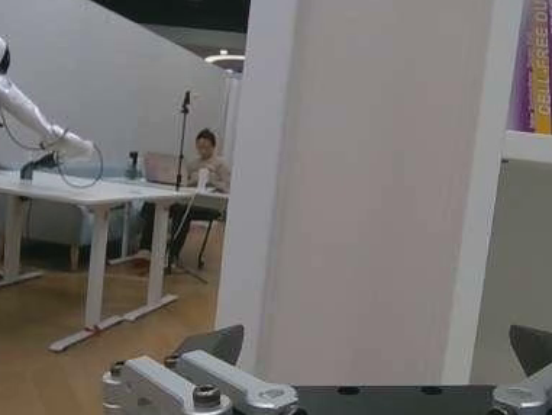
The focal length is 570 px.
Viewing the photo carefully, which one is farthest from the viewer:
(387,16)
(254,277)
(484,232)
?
(254,277)

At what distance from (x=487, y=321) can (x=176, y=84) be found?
607.0 centimetres

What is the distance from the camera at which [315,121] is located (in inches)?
25.04

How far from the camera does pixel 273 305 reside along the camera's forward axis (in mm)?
663

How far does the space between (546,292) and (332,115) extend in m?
0.300

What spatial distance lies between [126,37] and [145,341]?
3.443m

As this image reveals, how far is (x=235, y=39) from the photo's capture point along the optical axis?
6116 millimetres

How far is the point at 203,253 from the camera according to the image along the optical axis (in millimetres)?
5180

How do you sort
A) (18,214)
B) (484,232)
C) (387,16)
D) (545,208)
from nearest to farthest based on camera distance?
(484,232)
(545,208)
(387,16)
(18,214)

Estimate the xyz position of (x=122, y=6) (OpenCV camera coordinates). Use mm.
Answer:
(-1691, -2238, 6542)

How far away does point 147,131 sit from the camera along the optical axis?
19.431 ft

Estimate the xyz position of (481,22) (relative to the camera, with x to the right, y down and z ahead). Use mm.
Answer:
(220, -198, 583)

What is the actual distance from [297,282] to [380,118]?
20.8 cm

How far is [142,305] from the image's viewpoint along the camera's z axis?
3.675 meters

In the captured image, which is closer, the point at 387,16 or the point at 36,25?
the point at 387,16

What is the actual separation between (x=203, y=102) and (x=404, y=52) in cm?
592.5

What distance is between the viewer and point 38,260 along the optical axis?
434.1 centimetres

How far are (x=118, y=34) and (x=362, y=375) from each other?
530.3 cm

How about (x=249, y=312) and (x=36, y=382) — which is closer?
(x=249, y=312)

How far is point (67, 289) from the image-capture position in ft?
12.532

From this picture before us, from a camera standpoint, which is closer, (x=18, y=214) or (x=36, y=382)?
(x=36, y=382)

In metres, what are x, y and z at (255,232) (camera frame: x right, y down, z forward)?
(-0.022, 0.028, 0.650)

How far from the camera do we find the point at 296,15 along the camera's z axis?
624mm
